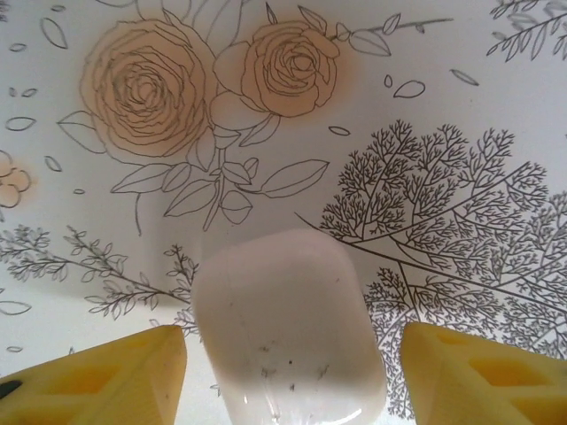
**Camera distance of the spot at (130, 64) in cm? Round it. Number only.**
10

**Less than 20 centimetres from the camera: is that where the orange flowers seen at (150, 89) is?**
Yes.

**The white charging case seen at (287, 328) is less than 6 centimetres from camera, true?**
No.

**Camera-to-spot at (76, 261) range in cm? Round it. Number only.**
11

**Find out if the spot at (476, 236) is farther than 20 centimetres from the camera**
No.

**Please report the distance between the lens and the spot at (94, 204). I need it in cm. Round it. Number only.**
10

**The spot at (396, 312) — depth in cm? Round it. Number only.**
10

